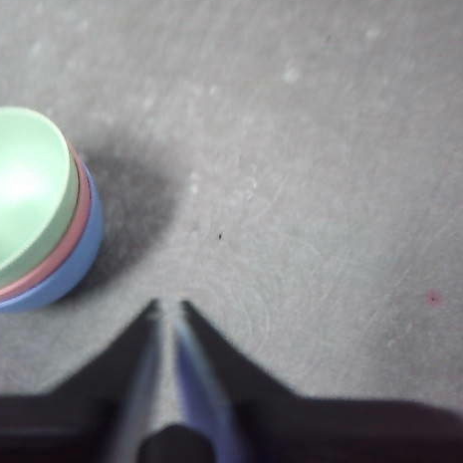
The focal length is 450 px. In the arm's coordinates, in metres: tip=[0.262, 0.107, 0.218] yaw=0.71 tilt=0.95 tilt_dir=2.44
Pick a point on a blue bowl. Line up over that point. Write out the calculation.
Blue bowl: pixel (60, 283)
Where the gripper would land: (232, 420)
Error right in the image ~ -0.116 m
Error up in the image ~ 0.089 m
Image right, in the arm's axes = (cos(yaw), sin(yaw)) = (cos(0.71), sin(0.71)) = (0.758, 0.652)
Image up, in the arm's axes = (-sin(yaw), cos(yaw)) = (-0.652, 0.758)
Move = error right * image right + error up * image up = -0.116 * (0.758, 0.652) + 0.089 * (-0.652, 0.758) = (-0.146, -0.008) m
Target = tip + move = (0.262, 0.107) + (-0.146, -0.008) = (0.116, 0.099) m
Distance to move = sqrt((-0.146)**2 + (-0.008)**2) = 0.146 m
Already lined up (within 0.02 m)? 0.146 >= 0.02, so no
